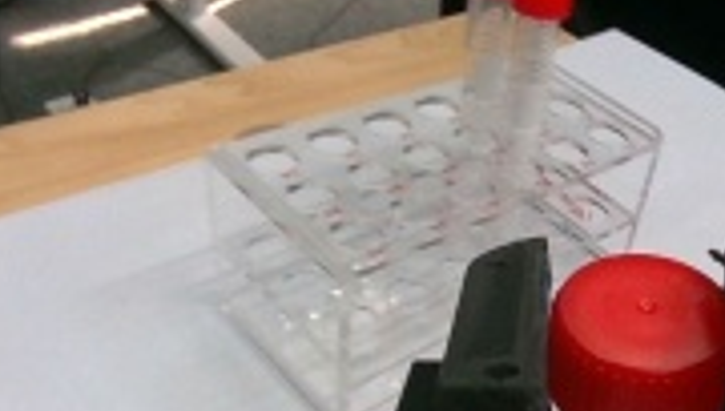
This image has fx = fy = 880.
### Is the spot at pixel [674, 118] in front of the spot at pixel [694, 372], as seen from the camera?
No

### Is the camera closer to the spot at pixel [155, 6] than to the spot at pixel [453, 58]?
No

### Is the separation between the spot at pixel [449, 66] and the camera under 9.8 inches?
No

